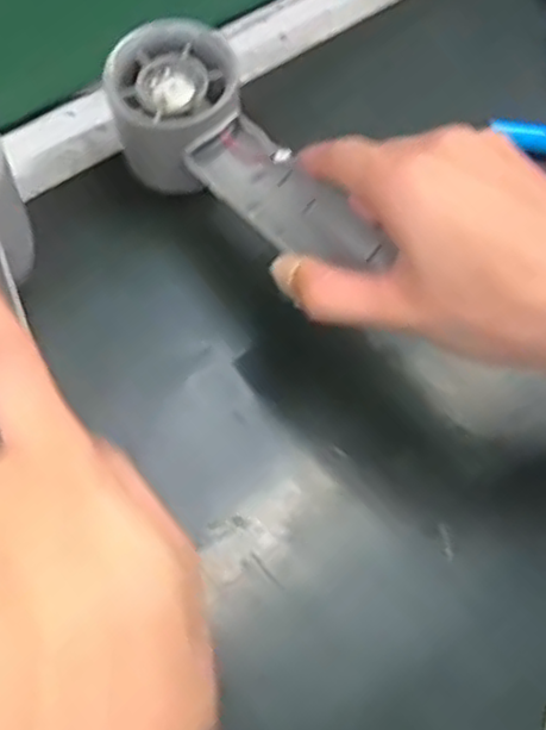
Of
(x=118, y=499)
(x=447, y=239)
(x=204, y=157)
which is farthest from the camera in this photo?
(x=204, y=157)

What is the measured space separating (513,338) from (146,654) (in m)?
0.148

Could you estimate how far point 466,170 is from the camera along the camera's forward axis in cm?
27.1

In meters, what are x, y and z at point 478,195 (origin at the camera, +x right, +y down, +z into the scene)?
(0.069, -0.058, 0.269)

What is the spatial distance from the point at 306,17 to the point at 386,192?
21.5 cm

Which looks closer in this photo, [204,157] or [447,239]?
[447,239]

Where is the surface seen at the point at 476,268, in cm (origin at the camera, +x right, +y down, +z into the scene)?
(6.7, -3.3, 26.8)

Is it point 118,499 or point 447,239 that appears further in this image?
point 447,239

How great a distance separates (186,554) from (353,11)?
346 mm

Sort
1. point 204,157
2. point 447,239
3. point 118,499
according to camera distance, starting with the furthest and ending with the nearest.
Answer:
point 204,157 > point 447,239 > point 118,499

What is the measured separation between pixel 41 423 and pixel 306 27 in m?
0.308

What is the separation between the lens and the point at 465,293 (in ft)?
0.892

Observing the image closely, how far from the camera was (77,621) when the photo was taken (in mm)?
207

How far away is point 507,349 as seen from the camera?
0.274 m

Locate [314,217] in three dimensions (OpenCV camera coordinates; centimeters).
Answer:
(1.7, -6.4, 34.1)

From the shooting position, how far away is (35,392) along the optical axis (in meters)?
0.227

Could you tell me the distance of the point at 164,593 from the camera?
21.9 centimetres

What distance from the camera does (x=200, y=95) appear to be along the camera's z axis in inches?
13.15

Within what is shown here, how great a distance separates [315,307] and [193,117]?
100 mm

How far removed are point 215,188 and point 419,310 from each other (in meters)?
0.107

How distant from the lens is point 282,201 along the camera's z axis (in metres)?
0.341

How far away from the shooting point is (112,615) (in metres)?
0.210
